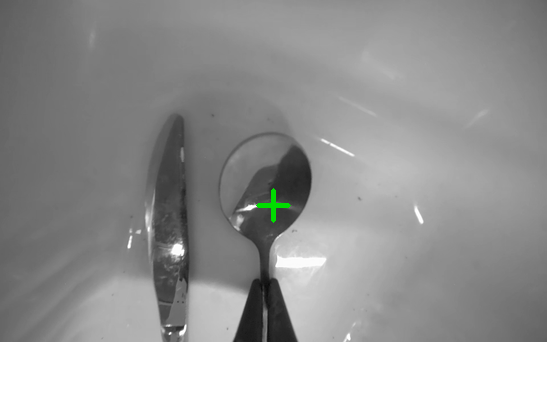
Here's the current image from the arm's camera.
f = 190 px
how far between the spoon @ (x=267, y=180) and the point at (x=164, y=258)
roughly 2.2 inches
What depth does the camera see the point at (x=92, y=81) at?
Looks like 2.5 inches.
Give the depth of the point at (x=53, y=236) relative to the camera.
I'd estimate 3.1 inches.
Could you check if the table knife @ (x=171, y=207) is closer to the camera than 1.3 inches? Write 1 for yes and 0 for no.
0
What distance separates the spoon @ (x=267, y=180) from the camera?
3.1 inches, roughly.
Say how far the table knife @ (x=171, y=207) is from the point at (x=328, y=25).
Around 3.4 inches.
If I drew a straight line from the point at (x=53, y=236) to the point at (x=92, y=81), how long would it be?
Somewhere around 2.5 inches.
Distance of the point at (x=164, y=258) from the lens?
About 3.3 inches.
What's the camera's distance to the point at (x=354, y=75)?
It's roughly 2.8 inches from the lens.
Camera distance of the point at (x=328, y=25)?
Estimated at 2.6 inches.
